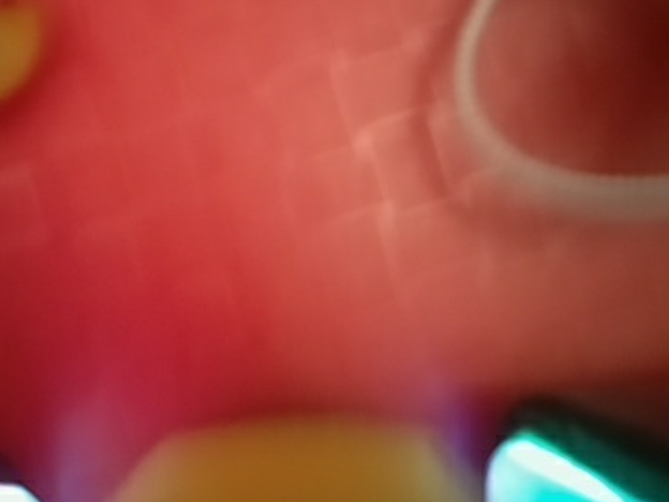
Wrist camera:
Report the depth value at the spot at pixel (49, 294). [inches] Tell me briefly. The spot at pixel (49, 294) sits 2.5 in from the camera.
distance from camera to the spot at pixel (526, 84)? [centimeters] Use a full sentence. Seen from the camera, the spot at pixel (526, 84) lies at a depth of 7.1 cm.
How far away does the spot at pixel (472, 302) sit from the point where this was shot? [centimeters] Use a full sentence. In camera coordinates, the spot at pixel (472, 302) has a depth of 6.9 cm.
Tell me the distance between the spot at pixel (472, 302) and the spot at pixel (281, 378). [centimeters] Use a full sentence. A string stretched from the spot at pixel (472, 302) to the spot at pixel (281, 378) would measure 2.3 cm.
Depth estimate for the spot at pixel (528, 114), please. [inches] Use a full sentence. From the lens, the spot at pixel (528, 114) is about 2.8 in away.
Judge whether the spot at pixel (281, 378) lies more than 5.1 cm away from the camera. Yep
